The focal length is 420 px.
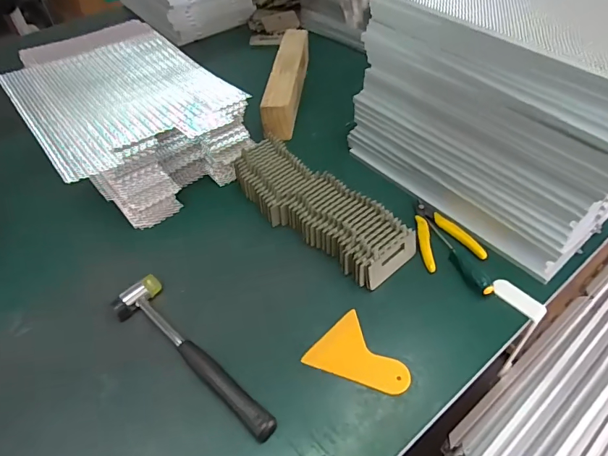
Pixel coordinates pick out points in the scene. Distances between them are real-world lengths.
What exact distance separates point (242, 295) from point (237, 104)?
0.262 meters

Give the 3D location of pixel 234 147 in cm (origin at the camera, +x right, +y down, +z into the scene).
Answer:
(-10.3, -11.9, 62.4)

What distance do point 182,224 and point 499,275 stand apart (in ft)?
1.392

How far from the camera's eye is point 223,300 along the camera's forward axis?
561mm

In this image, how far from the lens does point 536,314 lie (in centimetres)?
48.8

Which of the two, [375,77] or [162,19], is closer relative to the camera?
[375,77]

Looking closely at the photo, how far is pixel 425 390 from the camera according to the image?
0.442 metres

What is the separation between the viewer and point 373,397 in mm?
434

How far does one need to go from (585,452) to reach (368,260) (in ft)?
1.257

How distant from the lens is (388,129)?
0.617m

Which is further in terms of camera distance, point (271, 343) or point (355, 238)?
point (271, 343)

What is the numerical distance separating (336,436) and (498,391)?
11.29 inches

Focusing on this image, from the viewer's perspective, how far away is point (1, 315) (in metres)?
0.503

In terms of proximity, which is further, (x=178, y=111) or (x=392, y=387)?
(x=178, y=111)

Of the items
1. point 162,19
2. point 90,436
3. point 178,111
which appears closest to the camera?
point 90,436

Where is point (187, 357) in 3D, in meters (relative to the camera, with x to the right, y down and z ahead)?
(-0.127, 0.141, 0.458)

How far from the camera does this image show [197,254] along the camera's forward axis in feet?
1.850

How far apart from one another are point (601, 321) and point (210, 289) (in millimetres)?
584

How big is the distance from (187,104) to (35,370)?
1.192 ft

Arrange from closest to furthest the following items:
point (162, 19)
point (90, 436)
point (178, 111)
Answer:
point (90, 436)
point (178, 111)
point (162, 19)

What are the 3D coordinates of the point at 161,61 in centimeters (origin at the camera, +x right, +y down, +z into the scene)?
(-22.3, -26.0, 65.9)

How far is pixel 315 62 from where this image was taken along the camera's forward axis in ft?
2.871

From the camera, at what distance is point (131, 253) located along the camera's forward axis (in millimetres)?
563
